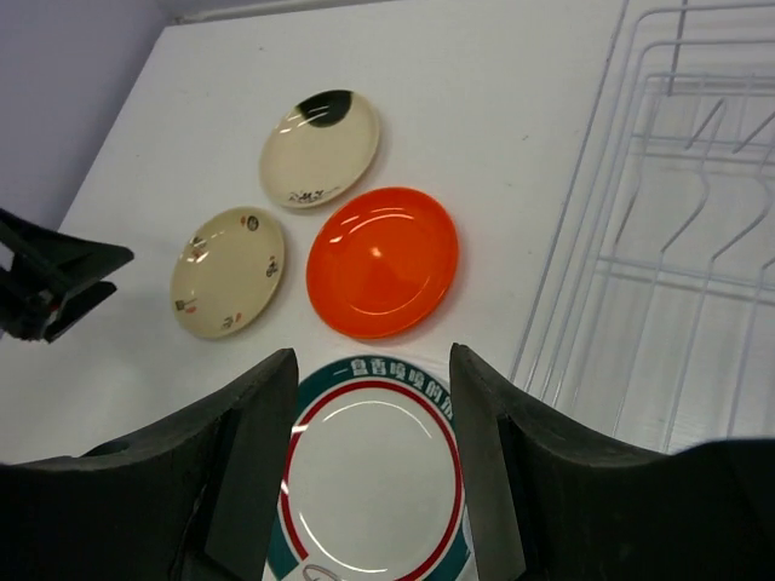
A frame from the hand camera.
**how wide the orange-red plate seen at x=383, y=254 is in centimetres?**
Around 15 cm, I'd say.

**distance from the dish rack seen at x=649, y=335 to the orange-red plate seen at x=383, y=254 in centimetres?**
They're about 23 cm apart.

**Which of the orange-red plate seen at x=383, y=254 or the dish rack seen at x=649, y=335 is the shorter distance from the camera?**
The dish rack sits closer.

